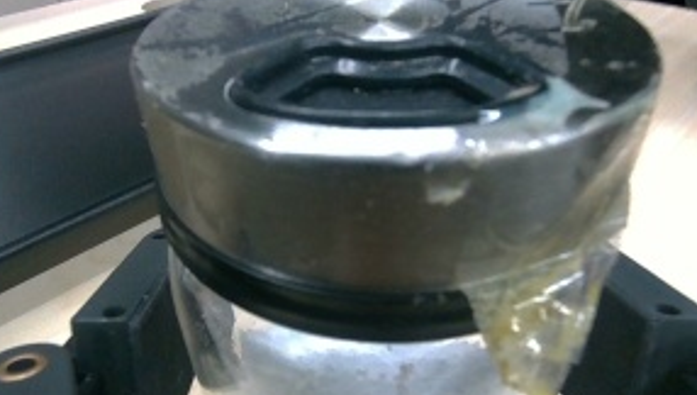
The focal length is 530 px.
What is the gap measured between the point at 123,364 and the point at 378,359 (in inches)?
1.49

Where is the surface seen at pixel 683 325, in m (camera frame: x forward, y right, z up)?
(0.074, 0.046, -0.018)

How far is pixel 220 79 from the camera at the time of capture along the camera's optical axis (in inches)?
2.28

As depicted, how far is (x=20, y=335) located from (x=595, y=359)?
0.707 feet

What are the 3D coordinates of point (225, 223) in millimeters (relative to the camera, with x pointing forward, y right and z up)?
(56, -13, -3)

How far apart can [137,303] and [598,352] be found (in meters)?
0.07

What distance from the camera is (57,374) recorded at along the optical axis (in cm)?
6.5

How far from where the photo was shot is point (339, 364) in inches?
2.44

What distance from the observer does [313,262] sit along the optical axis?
0.181 ft

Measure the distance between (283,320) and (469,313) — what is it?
0.069ft

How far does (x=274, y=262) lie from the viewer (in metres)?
0.06

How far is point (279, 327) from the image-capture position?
61 mm

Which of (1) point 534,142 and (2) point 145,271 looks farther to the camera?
(2) point 145,271

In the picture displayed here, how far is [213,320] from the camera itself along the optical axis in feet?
0.22

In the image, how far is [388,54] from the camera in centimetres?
6.4

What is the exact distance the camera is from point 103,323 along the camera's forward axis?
71 mm

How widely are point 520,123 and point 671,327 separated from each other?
0.145 feet

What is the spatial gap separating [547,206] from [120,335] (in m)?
0.06

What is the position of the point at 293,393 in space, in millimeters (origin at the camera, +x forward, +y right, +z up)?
(66, -7, -25)
